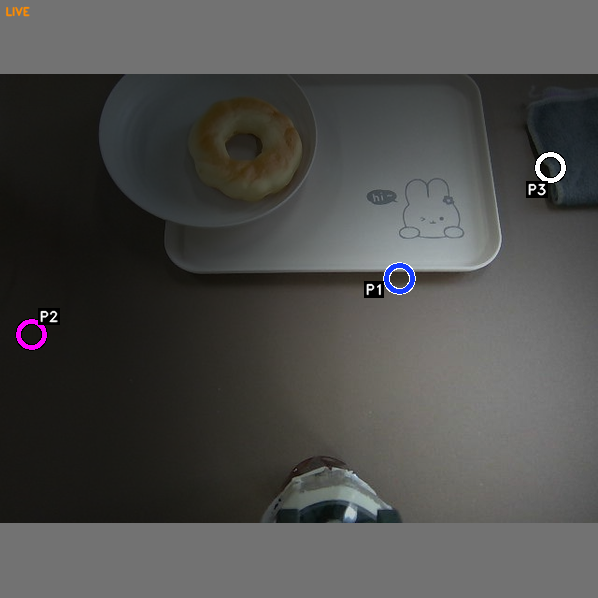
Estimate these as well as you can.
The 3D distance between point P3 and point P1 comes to 18.3 cm.
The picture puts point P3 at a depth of 41.0 cm.
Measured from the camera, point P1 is 39.4 cm away.
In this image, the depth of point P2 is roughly 38.6 cm.
